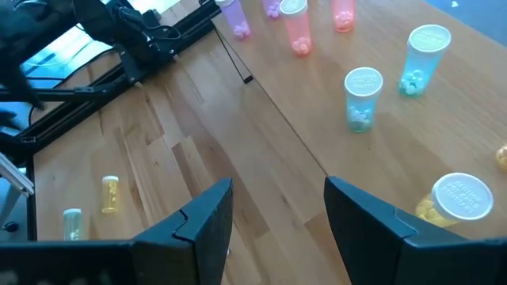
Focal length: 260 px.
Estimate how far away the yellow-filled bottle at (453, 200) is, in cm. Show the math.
Real size ≈ 2.6 cm
Opposite edges: (447, 174), (458, 222)
Size in pixels = √((458 - 447)² + (222 - 174)²) = 49 px
Depth = focal length × real size / size in pixels = 260 × 2.6 / 49 = 13.8 cm
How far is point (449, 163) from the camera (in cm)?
20.4
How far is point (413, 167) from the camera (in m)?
0.211
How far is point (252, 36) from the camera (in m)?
0.332
